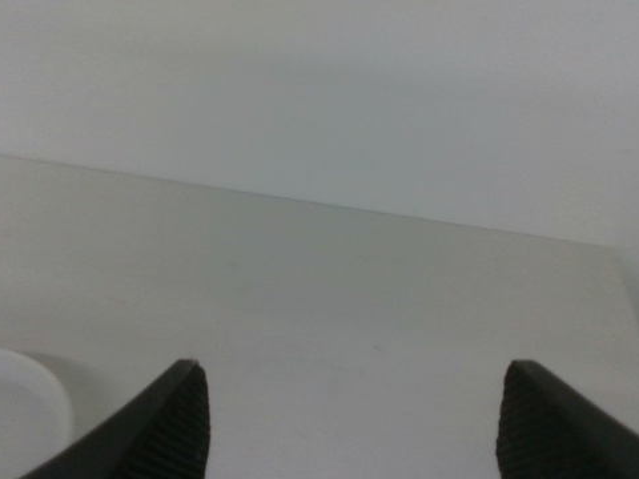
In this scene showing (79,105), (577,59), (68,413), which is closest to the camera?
(68,413)

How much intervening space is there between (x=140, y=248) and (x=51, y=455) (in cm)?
22.0

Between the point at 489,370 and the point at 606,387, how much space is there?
9.2 centimetres

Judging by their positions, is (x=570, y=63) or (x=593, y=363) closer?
(x=593, y=363)

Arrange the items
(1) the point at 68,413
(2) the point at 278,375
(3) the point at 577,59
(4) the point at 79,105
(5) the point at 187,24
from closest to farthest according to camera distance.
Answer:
(1) the point at 68,413
(2) the point at 278,375
(3) the point at 577,59
(5) the point at 187,24
(4) the point at 79,105

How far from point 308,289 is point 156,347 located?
141 mm

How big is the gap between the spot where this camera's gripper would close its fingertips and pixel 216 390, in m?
0.34

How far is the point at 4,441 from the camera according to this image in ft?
1.29

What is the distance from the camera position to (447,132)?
61.2 cm

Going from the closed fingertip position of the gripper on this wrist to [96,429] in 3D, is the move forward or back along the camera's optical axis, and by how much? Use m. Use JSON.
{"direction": "back", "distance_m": 0.030}

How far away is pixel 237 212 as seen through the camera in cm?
62.6

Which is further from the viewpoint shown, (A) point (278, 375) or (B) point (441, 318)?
(B) point (441, 318)

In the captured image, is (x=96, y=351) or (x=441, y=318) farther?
(x=441, y=318)

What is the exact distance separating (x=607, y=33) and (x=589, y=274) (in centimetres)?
22.6

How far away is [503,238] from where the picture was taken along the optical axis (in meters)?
0.63

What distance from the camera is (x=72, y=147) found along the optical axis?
2.320ft

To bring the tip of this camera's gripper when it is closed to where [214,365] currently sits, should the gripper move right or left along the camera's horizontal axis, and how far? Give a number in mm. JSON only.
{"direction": "left", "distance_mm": 88}

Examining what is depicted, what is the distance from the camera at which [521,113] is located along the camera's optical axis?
59.0 centimetres

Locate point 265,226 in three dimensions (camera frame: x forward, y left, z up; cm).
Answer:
(61.1, 5.5, 1.3)

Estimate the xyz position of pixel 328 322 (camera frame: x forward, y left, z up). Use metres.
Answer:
(0.509, -0.007, -0.070)

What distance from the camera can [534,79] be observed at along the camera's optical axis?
569 millimetres

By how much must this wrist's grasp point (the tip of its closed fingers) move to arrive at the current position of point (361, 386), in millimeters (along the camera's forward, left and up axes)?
(339, -24, -80)

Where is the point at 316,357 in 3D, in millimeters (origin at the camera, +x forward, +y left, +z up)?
(477, 3, -93)

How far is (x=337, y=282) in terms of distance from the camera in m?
0.55

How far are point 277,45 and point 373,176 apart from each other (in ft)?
0.55

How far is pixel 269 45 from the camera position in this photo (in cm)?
60.1

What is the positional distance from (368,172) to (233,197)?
0.15 metres
